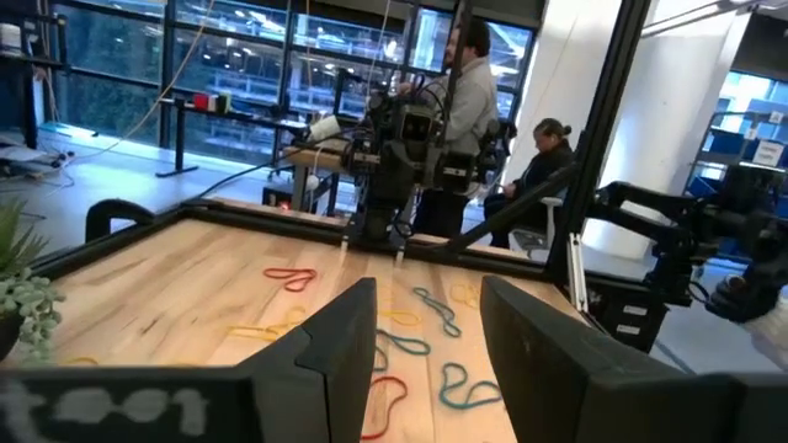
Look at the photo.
If the gripper moves 0.4 meters in the direction it points, is it still short of the small potted plant at <28, 293>, or not? Answer yes or no.

no

left/right distance from the fingertips to the small potted plant at <28, 293>
[m]

left: 0.311 meters

